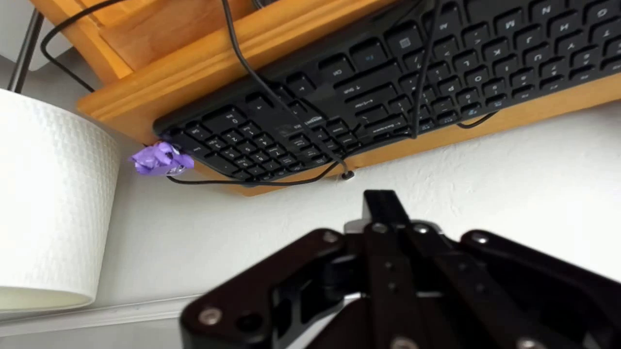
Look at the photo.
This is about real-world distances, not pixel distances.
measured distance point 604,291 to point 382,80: 19 cm
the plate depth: not found
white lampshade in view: yes
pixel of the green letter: no green letter in view
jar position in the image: no jar in view
